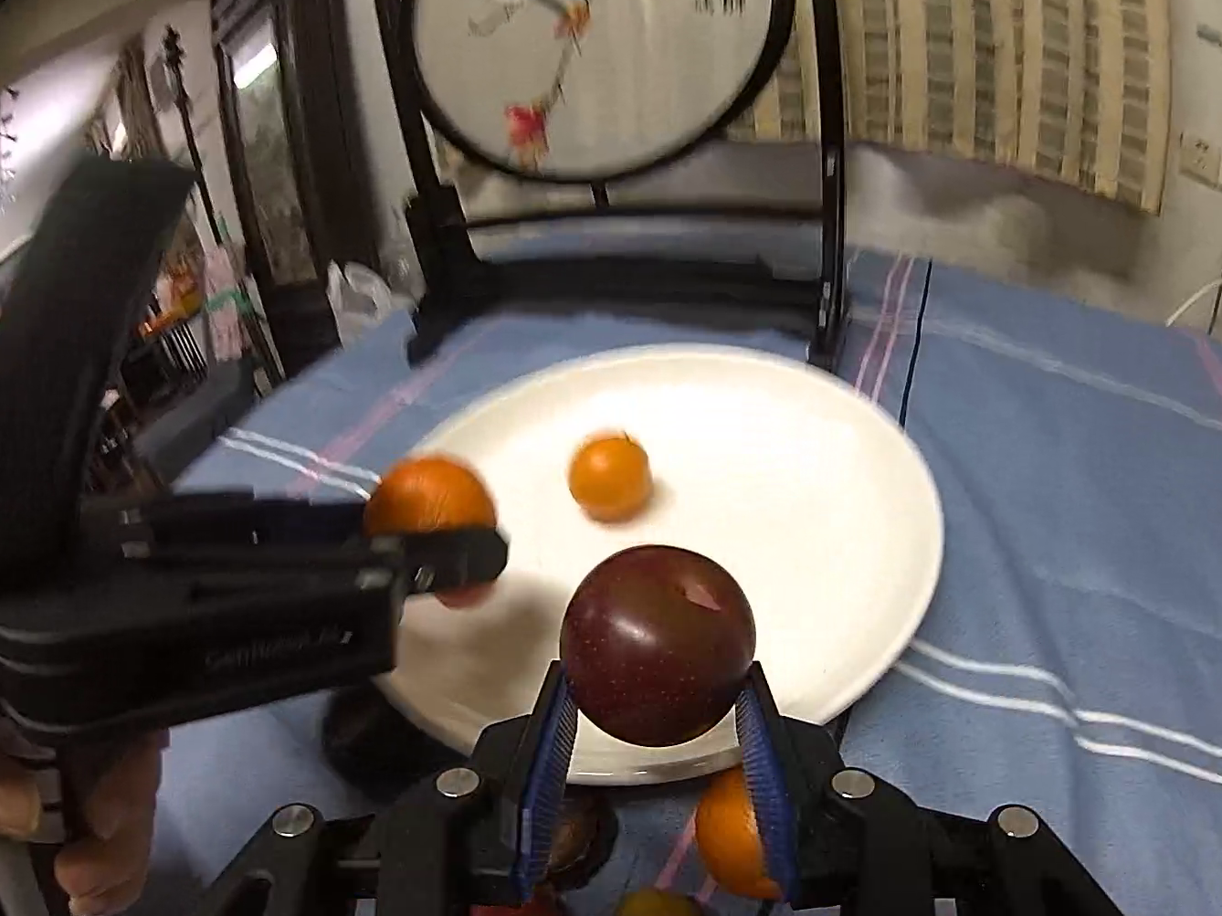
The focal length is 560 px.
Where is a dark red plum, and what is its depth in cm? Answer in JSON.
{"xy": [659, 645], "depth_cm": 10.1}
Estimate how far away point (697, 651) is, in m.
0.102
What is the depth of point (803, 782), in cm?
7.9
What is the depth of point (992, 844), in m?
0.060
